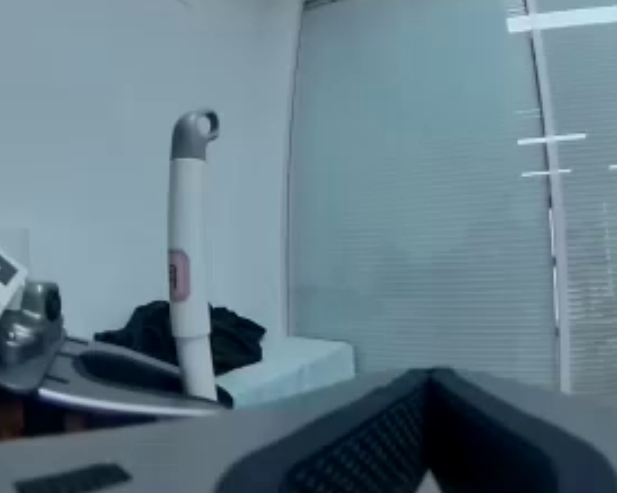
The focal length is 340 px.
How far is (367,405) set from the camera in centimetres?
9.1

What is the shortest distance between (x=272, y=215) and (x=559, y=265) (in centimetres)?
115.3

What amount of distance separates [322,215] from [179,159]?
1240 mm

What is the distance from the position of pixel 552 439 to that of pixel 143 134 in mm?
1472

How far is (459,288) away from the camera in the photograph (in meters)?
1.094

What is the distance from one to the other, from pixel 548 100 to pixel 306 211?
103.9 centimetres

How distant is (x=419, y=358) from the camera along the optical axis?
118.1 cm

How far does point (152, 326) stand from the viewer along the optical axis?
1.164m

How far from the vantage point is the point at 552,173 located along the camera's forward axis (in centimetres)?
89.5

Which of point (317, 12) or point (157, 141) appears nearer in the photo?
point (157, 141)

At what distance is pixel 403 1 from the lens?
3.979ft

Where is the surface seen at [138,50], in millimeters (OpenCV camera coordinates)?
(-694, -701, 1219)

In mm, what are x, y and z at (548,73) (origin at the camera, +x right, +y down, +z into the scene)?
(796, -603, 882)

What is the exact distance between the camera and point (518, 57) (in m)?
0.945

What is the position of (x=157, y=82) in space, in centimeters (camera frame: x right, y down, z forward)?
(-62.7, -60.8, 129.7)

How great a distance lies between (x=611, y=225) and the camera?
0.787 metres

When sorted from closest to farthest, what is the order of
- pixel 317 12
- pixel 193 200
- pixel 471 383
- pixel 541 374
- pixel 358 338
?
pixel 471 383, pixel 193 200, pixel 541 374, pixel 358 338, pixel 317 12

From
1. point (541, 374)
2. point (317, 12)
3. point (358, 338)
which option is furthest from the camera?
point (317, 12)

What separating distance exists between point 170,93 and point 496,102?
1.269 meters

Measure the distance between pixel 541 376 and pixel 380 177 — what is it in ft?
3.026

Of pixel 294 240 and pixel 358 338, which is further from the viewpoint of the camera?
pixel 294 240

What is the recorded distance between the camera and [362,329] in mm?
1308

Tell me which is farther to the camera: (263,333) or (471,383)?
(263,333)
